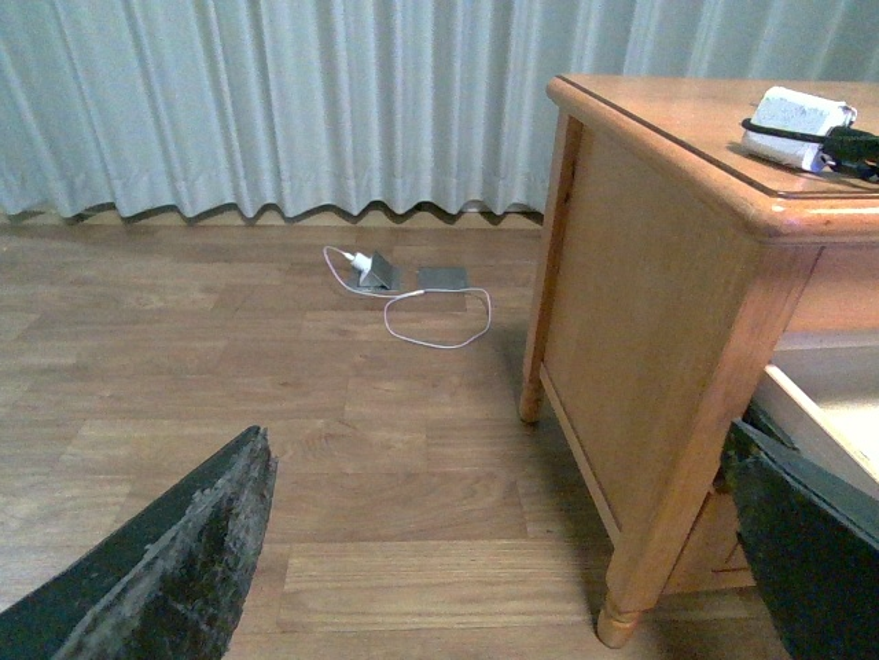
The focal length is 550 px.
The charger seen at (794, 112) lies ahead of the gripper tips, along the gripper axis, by 26.8 cm.
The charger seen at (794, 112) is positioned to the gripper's right.
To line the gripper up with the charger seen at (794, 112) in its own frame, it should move 20.2 cm to the right and 2.4 cm up.
